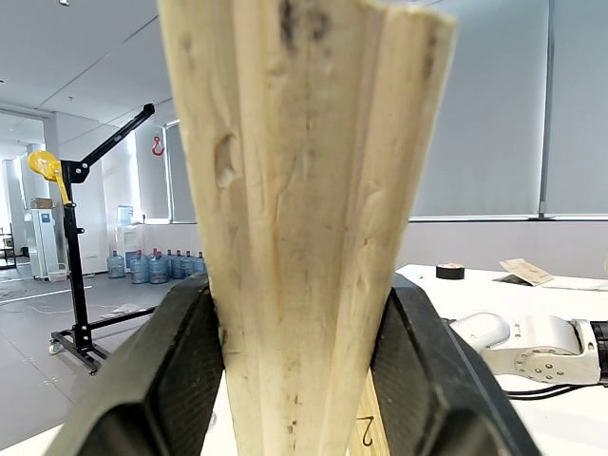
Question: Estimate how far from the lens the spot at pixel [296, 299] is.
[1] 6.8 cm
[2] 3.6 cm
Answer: [1] 6.8 cm

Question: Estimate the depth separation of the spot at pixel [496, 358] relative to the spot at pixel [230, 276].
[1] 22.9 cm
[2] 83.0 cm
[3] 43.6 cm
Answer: [1] 22.9 cm

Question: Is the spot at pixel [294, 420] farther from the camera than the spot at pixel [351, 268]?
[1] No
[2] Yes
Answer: [2] Yes

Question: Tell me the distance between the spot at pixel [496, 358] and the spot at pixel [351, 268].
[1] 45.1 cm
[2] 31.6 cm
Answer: [2] 31.6 cm

